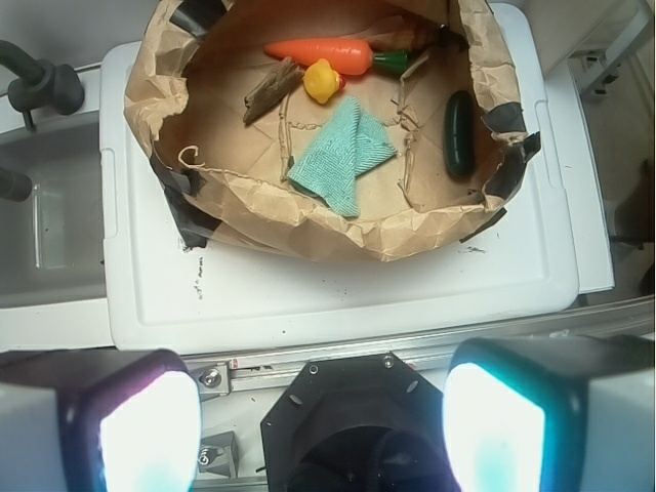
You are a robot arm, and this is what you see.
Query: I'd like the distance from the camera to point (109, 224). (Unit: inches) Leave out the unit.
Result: 11.5
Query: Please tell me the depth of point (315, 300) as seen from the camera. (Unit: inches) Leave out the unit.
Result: 11.2
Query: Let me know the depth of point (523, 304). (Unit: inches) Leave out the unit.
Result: 11.1
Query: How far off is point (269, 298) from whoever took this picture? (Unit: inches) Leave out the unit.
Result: 11.2
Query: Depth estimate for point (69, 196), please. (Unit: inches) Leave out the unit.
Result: 11.9
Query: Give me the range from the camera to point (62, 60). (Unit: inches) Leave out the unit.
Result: 12.1
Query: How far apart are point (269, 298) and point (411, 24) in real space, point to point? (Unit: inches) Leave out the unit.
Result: 10.3
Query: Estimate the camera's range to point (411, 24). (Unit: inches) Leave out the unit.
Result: 10.8
